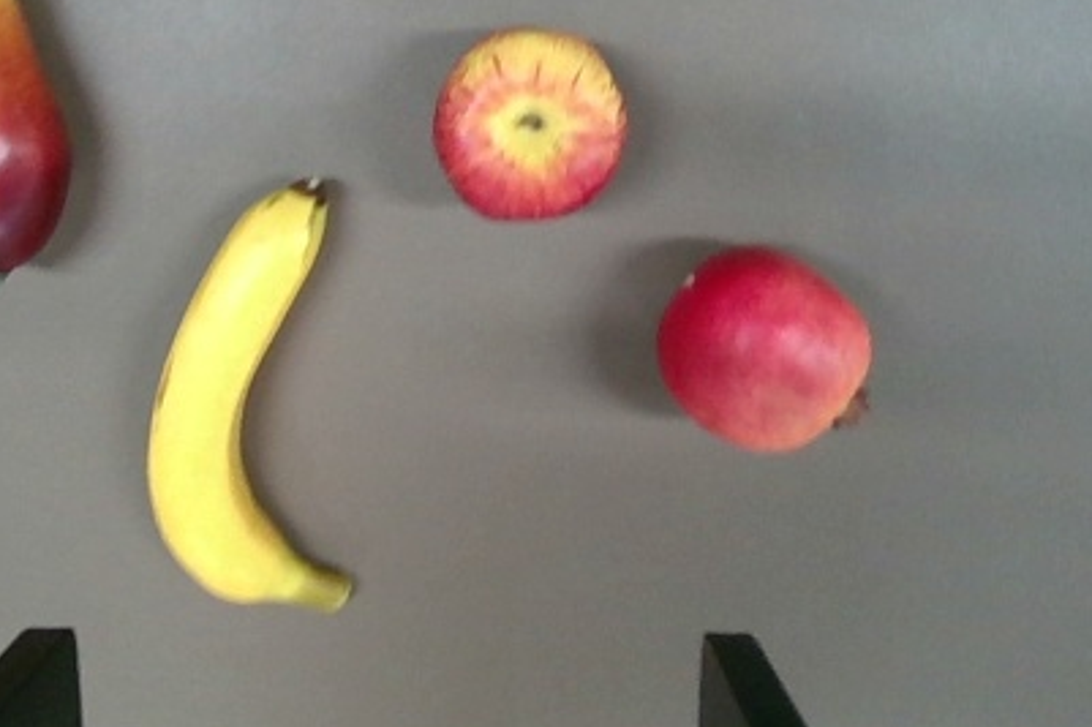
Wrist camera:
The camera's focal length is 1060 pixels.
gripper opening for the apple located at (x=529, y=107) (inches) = 3
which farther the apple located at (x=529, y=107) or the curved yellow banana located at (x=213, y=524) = curved yellow banana
